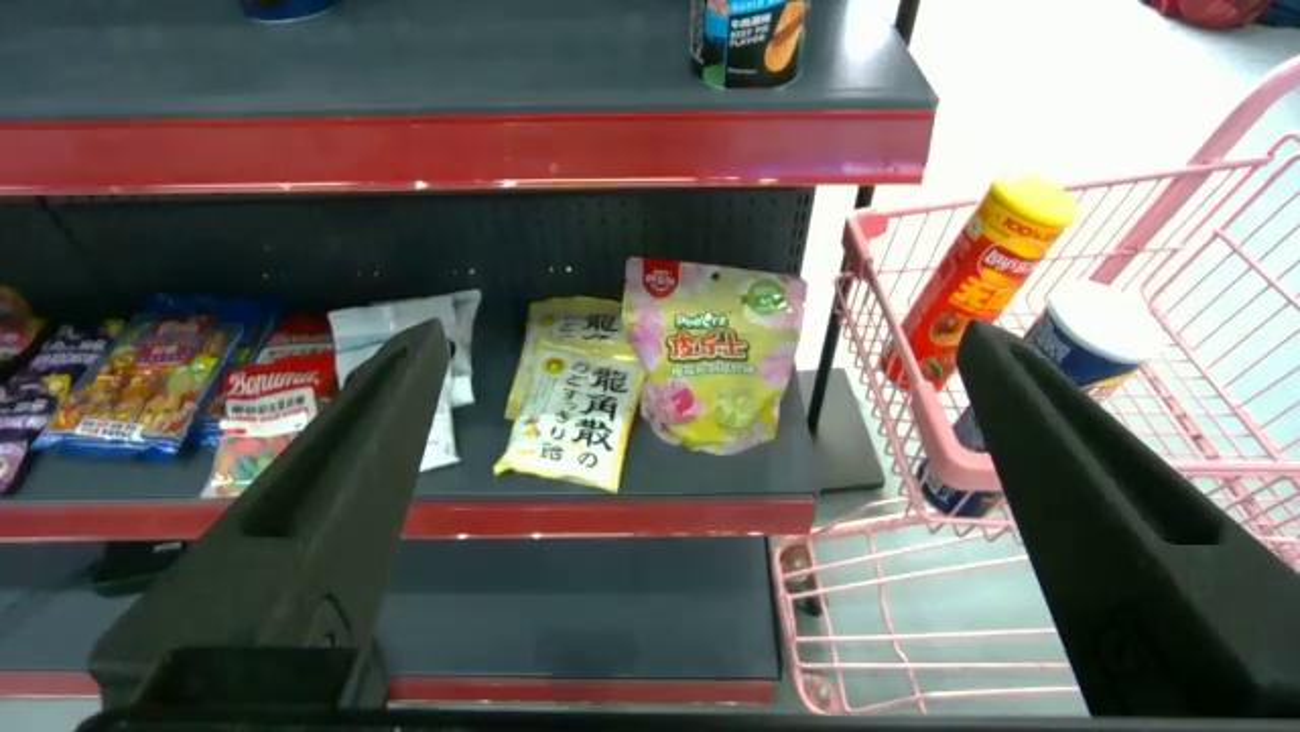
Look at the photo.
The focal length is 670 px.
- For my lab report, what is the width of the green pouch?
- 154 mm
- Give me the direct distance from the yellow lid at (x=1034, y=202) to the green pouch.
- 292 mm
